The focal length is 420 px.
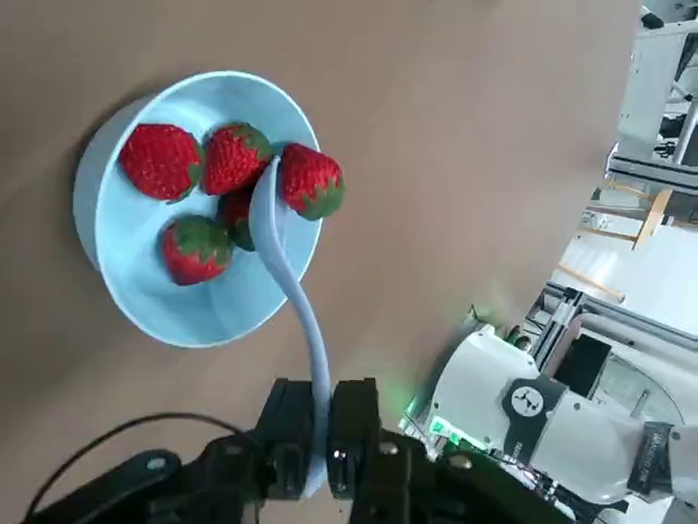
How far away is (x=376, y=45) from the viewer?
0.279 meters

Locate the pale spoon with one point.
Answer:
(302, 298)

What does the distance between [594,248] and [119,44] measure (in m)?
4.181

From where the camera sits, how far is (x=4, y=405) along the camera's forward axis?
18.8 cm

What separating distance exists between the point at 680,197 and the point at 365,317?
3082 mm

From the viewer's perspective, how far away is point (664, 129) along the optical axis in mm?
3666

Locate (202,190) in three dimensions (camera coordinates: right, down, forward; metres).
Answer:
(-0.074, -0.037, 0.207)

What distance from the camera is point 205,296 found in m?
0.220

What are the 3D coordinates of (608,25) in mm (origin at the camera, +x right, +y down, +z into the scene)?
(371, -350, 607)

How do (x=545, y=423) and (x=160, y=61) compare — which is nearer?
(x=160, y=61)

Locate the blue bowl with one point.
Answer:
(110, 257)

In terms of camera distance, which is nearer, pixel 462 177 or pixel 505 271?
pixel 462 177

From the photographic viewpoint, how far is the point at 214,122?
19.9 centimetres

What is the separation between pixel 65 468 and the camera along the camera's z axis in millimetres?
214

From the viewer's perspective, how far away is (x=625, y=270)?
11.611 ft

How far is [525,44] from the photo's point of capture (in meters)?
0.436

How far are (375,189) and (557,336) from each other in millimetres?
1312

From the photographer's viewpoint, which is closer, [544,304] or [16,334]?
[16,334]

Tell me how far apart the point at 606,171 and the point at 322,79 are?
3.036 feet
